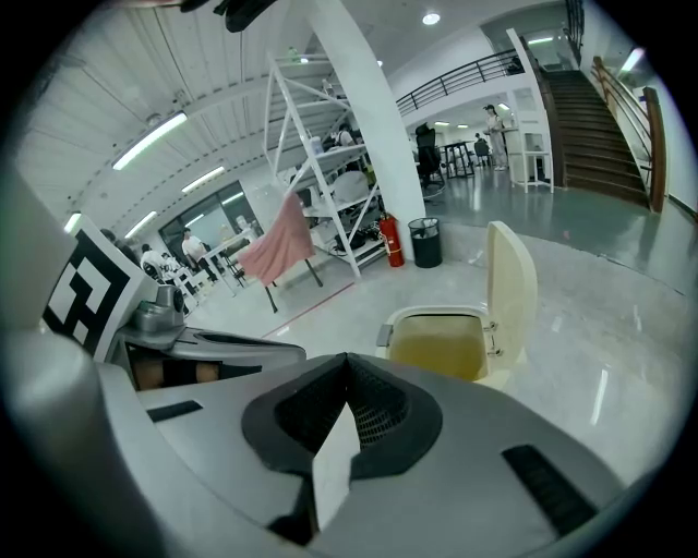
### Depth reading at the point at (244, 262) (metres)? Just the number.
1.21

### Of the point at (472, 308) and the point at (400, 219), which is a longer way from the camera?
point at (400, 219)

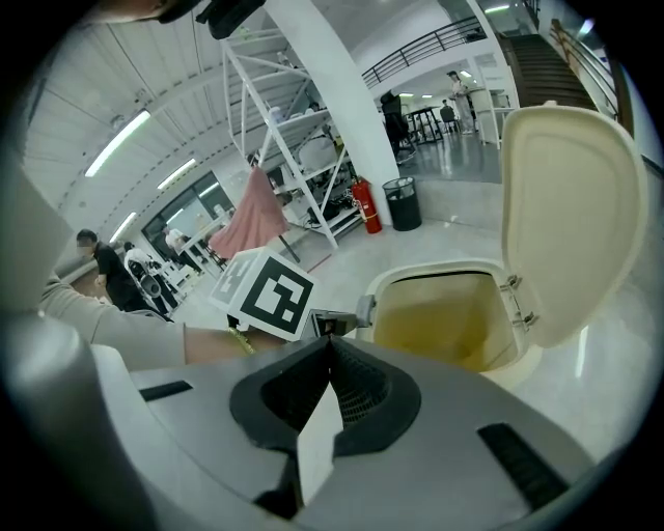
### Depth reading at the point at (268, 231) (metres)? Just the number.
1.24

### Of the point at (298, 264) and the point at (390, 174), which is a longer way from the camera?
point at (298, 264)

